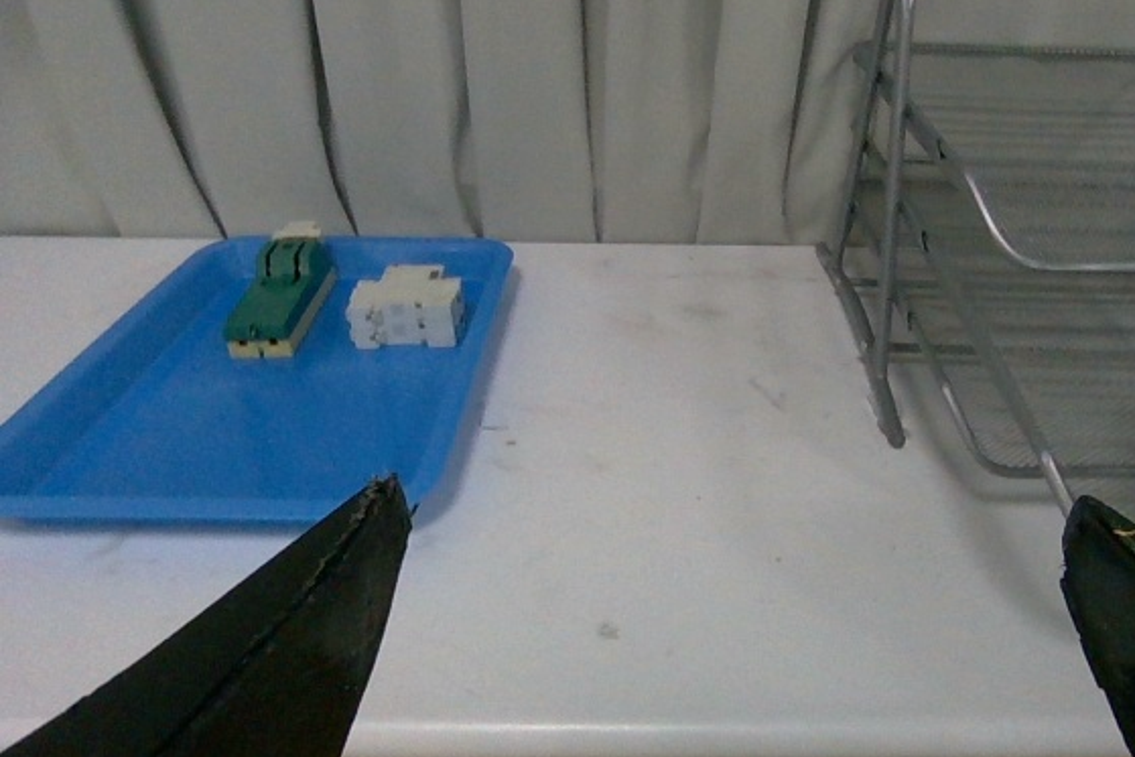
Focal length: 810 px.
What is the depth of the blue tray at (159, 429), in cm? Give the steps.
Actual size ≈ 27.0 cm
Edge pixels: (53, 379), (482, 379)
Size in the image = 482 - 53 = 429 px
Distance from the camera = focal length * actual size / size in the image = 810 * 27.0 / 429 = 51.0 cm
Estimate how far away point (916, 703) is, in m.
0.359
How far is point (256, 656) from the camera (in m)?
0.070
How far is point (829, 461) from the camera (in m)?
0.497
